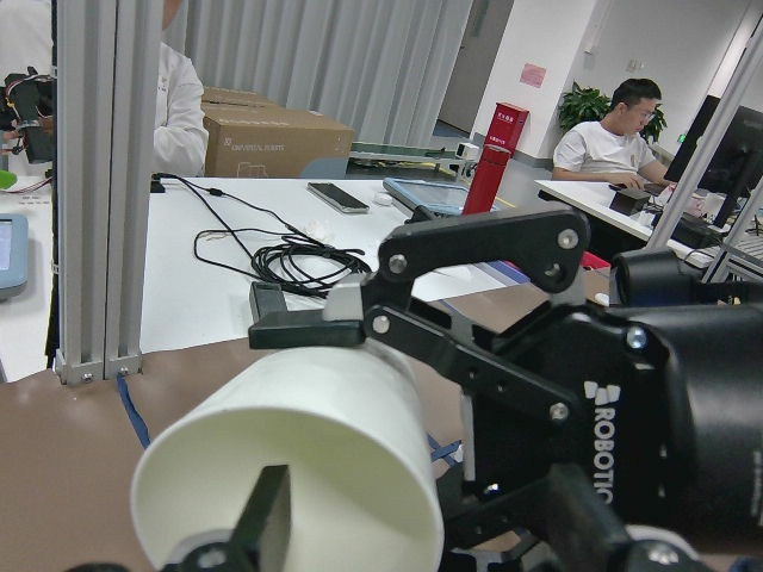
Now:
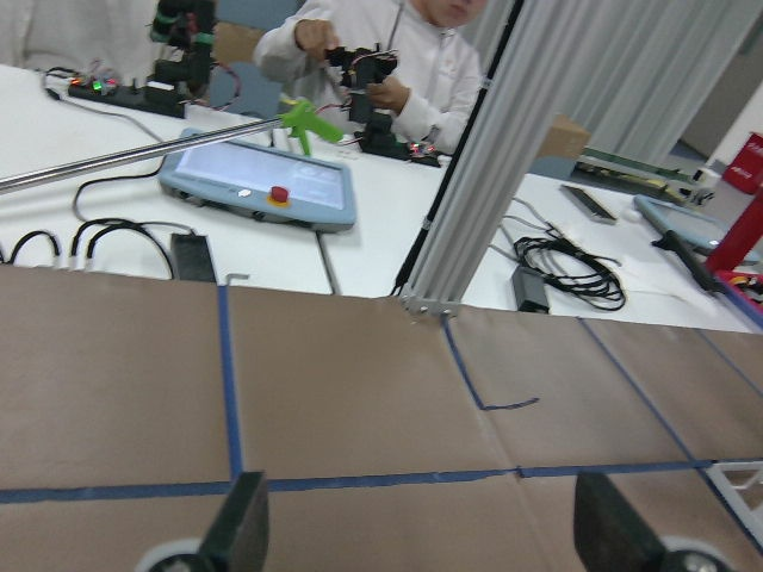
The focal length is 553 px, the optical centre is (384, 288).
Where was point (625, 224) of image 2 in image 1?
[378, 210]
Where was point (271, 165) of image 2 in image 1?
out of view
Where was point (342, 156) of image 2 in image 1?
[27, 203]
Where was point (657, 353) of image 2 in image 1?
hidden
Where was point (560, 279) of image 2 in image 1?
[306, 284]
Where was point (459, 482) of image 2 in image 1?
out of view
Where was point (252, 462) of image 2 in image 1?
out of view
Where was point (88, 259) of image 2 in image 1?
out of view
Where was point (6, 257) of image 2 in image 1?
out of view
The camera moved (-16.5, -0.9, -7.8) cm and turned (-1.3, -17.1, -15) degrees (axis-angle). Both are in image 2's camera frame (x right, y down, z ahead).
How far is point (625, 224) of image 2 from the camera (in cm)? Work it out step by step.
Same point in image 1: (378, 210)
Lens distortion: small
With the camera's turn undone = (378, 210) rotated by (1.3, 17.1, 15) degrees = (570, 217)
Disparity in x = 570 − 625 = -55 px
Pixels from centre = 570 − 384 = 186 px
Depth = (focal length × move right − pixels from centre × move ahead) ÷ disparity = (553 × (-16.5) − 186 × (-7.8)) ÷ (-55) = (-9124.5 − (-1450.8)) ÷ (-55) = -7673.7 ÷ (-55) = 139.5 cm
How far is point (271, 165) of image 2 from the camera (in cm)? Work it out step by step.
Same point in image 1: out of view, so can't triangulate
Depth by eye ≈ 93.1 cm
